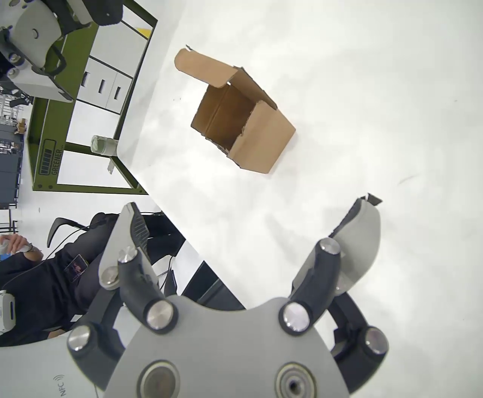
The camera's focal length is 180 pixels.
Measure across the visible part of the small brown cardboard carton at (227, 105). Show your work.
True size ≈ 17.1 cm
Edge pixels: (174, 62), (282, 151)
Size in the image = √((282 − 174)² + (151 − 62)²) = 140 px
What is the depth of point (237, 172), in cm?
32.8
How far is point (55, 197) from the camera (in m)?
2.858
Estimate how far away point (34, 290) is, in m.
0.754
